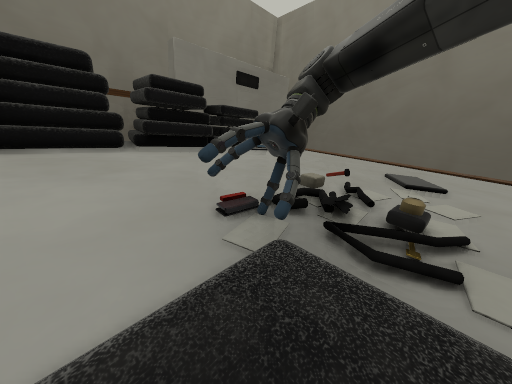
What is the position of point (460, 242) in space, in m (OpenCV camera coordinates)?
(0.332, 0.082, 0.306)

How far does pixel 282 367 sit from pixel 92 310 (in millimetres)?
172

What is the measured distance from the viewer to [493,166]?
4.927 feet

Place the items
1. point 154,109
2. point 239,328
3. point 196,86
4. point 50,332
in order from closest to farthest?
point 239,328, point 50,332, point 154,109, point 196,86

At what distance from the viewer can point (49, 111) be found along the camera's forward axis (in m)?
0.80

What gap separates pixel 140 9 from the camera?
5.913 ft

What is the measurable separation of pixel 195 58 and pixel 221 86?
1.066 feet

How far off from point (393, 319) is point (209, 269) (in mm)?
177

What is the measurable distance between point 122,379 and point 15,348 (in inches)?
4.73

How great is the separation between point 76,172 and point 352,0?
9.734ft

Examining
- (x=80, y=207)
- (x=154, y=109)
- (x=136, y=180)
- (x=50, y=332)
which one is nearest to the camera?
(x=50, y=332)

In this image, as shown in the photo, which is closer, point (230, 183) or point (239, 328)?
point (239, 328)

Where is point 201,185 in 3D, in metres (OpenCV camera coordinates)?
(-0.150, -0.018, 0.519)

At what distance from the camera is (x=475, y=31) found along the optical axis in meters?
0.17

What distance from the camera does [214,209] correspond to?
38.1 centimetres

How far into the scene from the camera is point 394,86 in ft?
6.20

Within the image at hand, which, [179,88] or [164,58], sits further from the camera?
[164,58]

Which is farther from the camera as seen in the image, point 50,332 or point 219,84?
point 219,84

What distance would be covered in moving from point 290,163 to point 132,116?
7.665ft

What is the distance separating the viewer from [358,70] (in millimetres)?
263

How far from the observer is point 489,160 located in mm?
1512

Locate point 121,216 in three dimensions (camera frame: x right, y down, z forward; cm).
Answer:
(-23.2, 4.2, 32.4)

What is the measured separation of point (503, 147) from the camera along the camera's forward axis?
145.2cm
